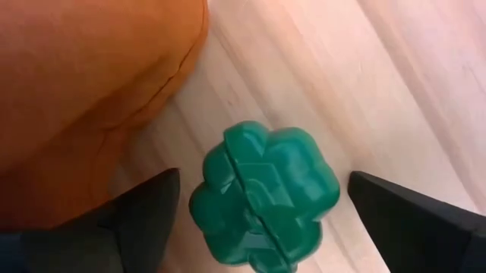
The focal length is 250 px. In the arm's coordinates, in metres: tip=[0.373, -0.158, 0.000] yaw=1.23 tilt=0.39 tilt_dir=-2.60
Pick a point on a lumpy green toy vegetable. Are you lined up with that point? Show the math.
Lumpy green toy vegetable: at (261, 198)
Spot straight below the gripper: (266, 181)
Error right in the image ~ 0.007 m, after correcting for the viewing angle (in raw pixels, the point is left of the landing spot)
Error up in the image ~ 0.006 m, after correcting for the viewing angle (in raw pixels, the point is below the landing spot)
Image right, in the arm's axes = (cos(yaw), sin(yaw)) = (cos(1.23), sin(1.23)) = (0.334, 0.942)
Image up, in the arm's axes = (-sin(yaw), cos(yaw)) = (-0.942, 0.334)
Move = error right * image right + error up * image up = 0.007 * (0.334, 0.942) + 0.006 * (-0.942, 0.334) = (-0.003, 0.009) m
Target = tip + move = (0.373, -0.158) + (-0.003, 0.009) = (0.370, -0.149) m
Distance to move = sqrt((-0.003)**2 + 0.009**2) = 0.009 m
Lined up (within 0.02 m)? 0.009 < 0.02, so yes
